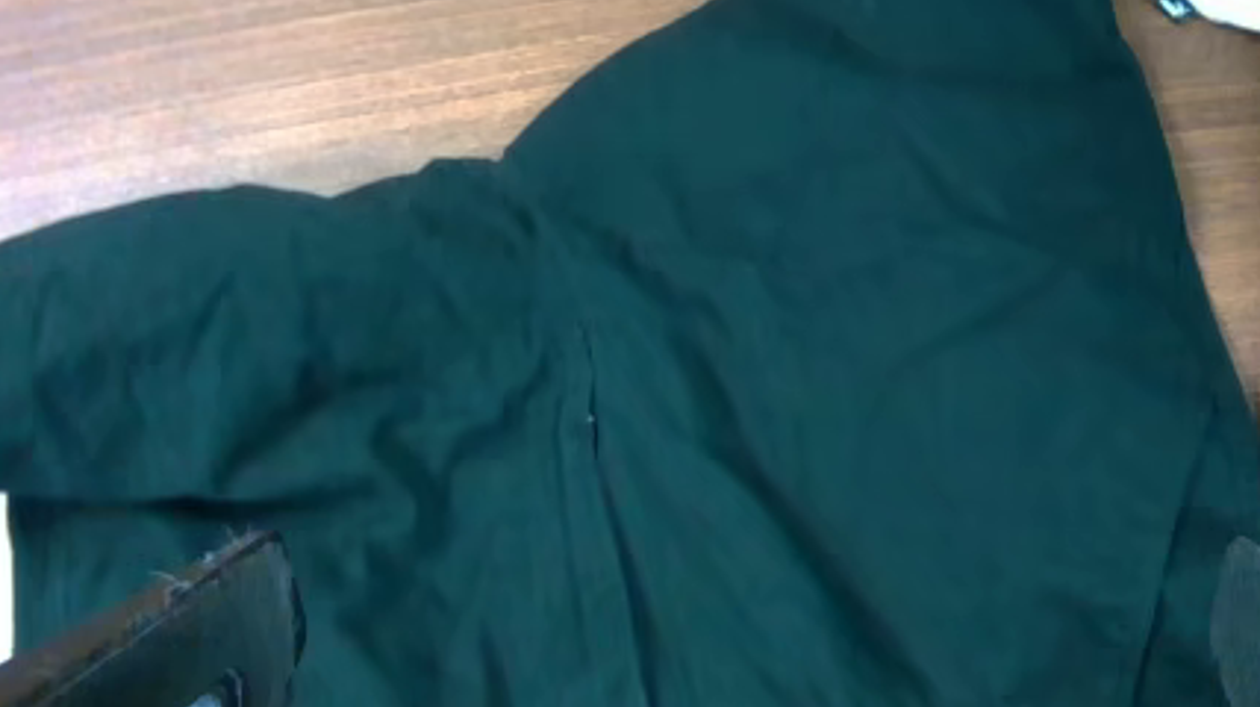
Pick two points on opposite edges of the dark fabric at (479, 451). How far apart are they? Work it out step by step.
True size ≈ 49.9 cm
Opposite edges: (17, 568), (1196, 270)
Apparent size = √((1196 - 17)² + (568 - 270)²) = 1216 px
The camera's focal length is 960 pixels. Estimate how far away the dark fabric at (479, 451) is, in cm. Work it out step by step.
Depth = focal length · true size / apparent size = 960 · 49.9 / 1216 = 39.4 cm
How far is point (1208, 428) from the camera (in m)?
0.359
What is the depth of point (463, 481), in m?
0.386
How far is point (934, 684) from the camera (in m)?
0.336
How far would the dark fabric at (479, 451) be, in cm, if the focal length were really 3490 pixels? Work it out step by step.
Depth = focal length · true size / apparent size = 3490 · 49.9 / 1216 = 143.2 cm
